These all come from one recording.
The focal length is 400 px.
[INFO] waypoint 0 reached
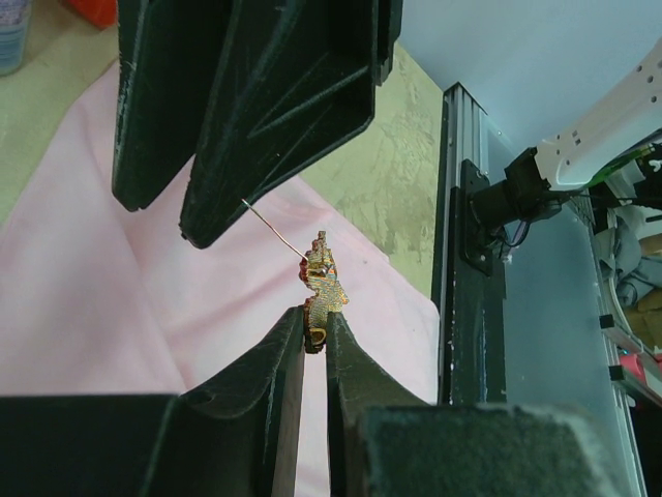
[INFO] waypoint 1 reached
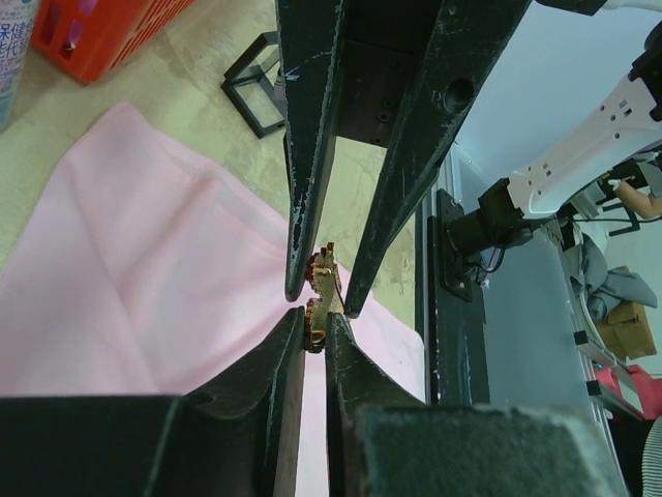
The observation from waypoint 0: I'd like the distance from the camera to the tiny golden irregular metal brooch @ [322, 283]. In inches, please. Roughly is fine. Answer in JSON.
{"estimate_in": 6}
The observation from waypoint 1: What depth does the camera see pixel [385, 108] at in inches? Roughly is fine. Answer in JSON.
{"estimate_in": 6}
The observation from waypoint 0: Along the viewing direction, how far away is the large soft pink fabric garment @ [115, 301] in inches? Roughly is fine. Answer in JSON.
{"estimate_in": 10}
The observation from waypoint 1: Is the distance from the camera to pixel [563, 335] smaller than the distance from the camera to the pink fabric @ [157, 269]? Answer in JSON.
{"estimate": false}
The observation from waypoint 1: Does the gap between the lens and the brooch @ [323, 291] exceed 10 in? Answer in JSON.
{"estimate": false}
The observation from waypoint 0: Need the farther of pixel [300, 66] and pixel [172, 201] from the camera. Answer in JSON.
{"estimate": "pixel [172, 201]"}
